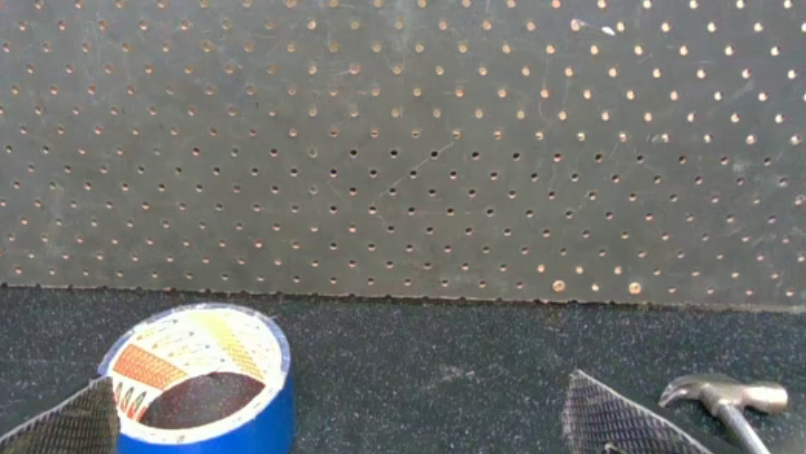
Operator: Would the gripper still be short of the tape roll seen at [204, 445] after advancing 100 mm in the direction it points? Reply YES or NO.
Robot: NO
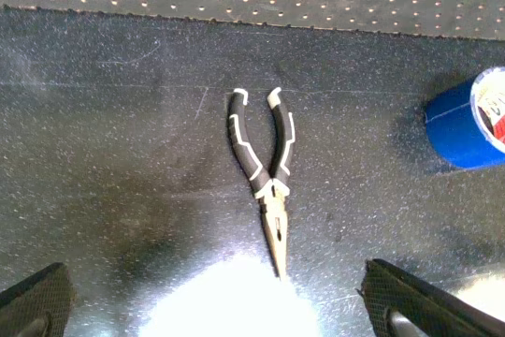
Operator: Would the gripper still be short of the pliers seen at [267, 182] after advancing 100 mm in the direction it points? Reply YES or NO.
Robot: YES
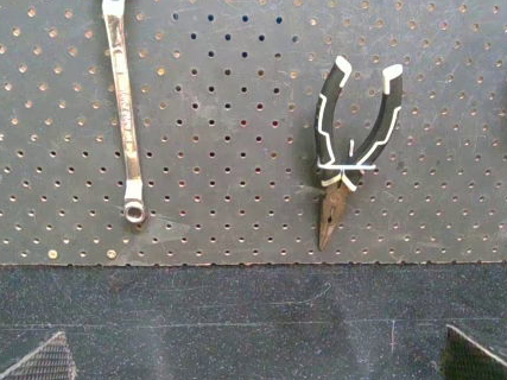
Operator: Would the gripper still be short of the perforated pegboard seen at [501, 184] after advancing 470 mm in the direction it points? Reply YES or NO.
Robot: NO
